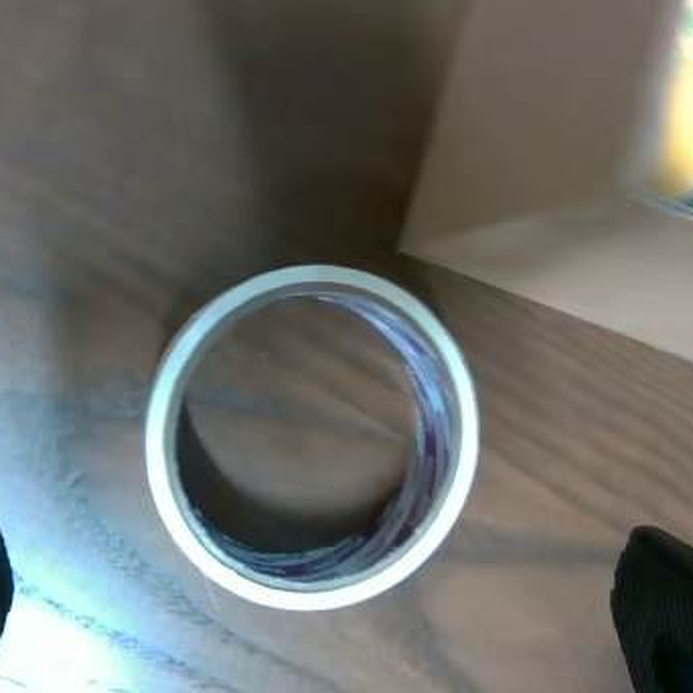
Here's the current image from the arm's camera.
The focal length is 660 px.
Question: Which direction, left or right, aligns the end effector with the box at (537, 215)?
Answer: Right

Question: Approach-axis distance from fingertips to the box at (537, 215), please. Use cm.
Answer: ~5.9 centimeters

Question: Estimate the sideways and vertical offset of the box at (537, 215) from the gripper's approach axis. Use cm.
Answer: 4.8 centimeters to the right, 3.4 centimeters up

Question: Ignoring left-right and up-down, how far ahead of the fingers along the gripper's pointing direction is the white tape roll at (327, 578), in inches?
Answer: ~2.4 inches

